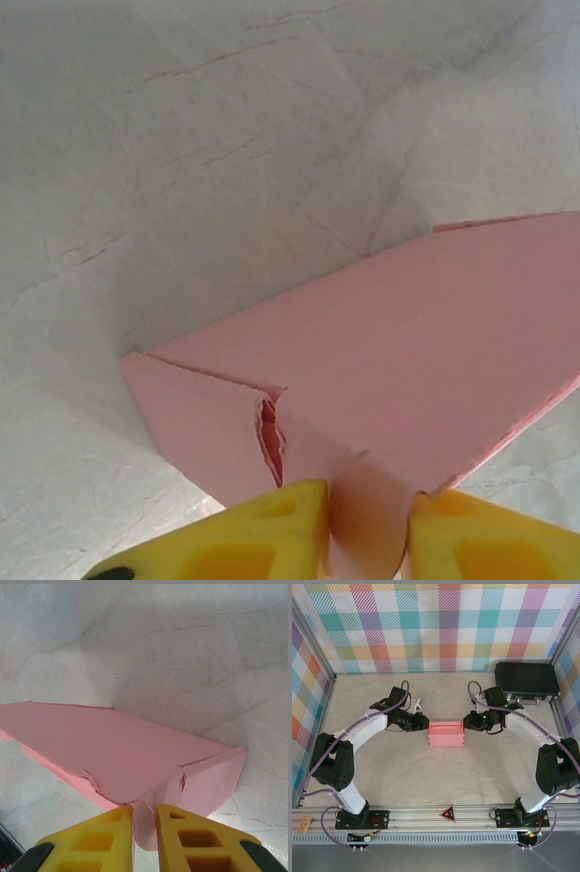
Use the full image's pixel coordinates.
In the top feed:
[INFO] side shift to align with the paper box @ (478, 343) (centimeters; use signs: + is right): 2.5
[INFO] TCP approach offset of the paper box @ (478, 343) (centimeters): 3.4
